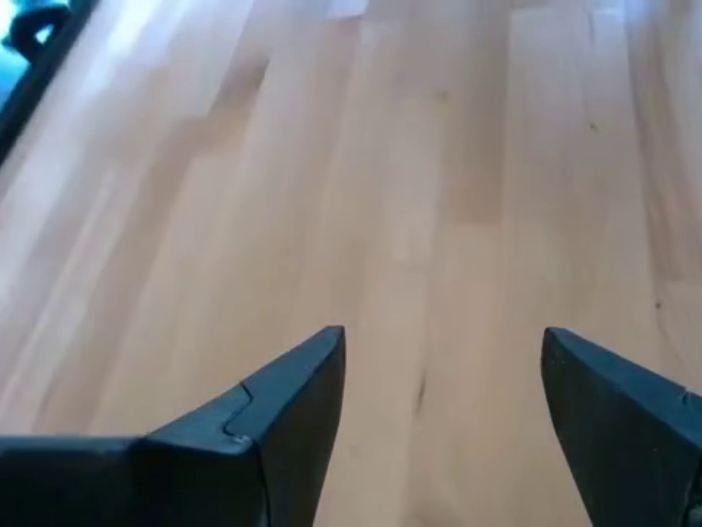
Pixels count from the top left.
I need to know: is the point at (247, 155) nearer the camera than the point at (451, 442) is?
no
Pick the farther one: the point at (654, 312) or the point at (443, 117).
the point at (443, 117)
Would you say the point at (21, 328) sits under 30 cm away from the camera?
no
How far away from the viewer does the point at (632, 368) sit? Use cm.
about 7.6 cm
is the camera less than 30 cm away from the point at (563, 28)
no
